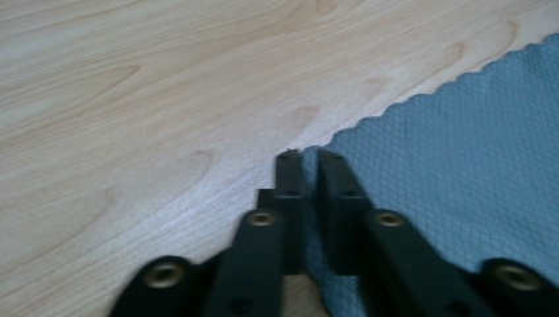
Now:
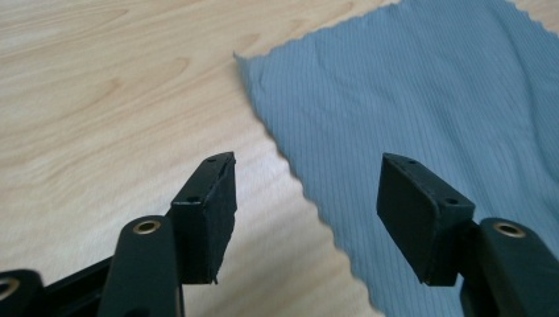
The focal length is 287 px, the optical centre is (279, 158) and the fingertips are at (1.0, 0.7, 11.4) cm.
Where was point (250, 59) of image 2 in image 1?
[302, 153]
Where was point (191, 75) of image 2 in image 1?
[215, 185]
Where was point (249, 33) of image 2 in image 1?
[304, 105]
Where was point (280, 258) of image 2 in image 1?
out of view
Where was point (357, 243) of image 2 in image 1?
out of view
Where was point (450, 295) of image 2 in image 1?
out of view
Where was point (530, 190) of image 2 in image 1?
out of view
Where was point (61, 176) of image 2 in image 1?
out of view
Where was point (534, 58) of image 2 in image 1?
out of view
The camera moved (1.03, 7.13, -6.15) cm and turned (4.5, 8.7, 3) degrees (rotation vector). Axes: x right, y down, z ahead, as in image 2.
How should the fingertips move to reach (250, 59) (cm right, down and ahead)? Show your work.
In image 1: (302, 153)
Lens distortion: small
With the camera's turn undone = (302, 153) rotated by (-4.5, -8.7, -3) degrees = (259, 176)
Shift in y = 176 - 59 = 117 px
Pixels from centre = 176 - 158 = 18 px
Depth = (focal length * move down - pixels from centre * move ahead) / shift = (287 * 7.13 - 18 * (-6.15)) / 117 = (2046.31 - (-110.7)) / 117 = 2157.01 / 117 = 18.4 cm
Right of the camera = (x - centre x) * depth / focal length = (250 - 279) * 18.4 / 287 = -1.9 cm
Down from the camera = (y - centre y) * depth / focal length = (59 - 158) * 18.4 / 287 = -6.3 cm
From the fingertips = (right, down, depth) - fingertips = (-1.9, -6.3, 18.4) - (1.0, 0.7, 11.4) = (-2.9, -7.0, 7.0) cm
Between the fingers? no
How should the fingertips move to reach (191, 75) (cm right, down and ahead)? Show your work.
In image 1: (215, 185)
Lens distortion: small
With the camera's turn undone = (215, 185) rotated by (-4.5, -8.7, -3) degrees = (168, 215)
Shift in y = 215 - 75 = 140 px
Pixels from centre = 215 - 158 = 57 px
Depth = (focal length * move down - pixels from centre * move ahead) / shift = (287 * 7.13 - 57 * (-6.15)) / 140 = (2046.31 - (-350.55)) / 140 = 2396.86 / 140 = 17.1 cm
Right of the camera = (x - centre x) * depth / focal length = (191 - 279) * 17.1 / 287 = -5.2 cm
Down from the camera = (y - centre y) * depth / focal length = (75 - 158) * 17.1 / 287 = -4.9 cm
From the fingertips = (right, down, depth) - fingertips = (-5.2, -4.9, 17.1) - (1.0, 0.7, 11.4) = (-6.2, -5.6, 5.7) cm
Between the fingers? no
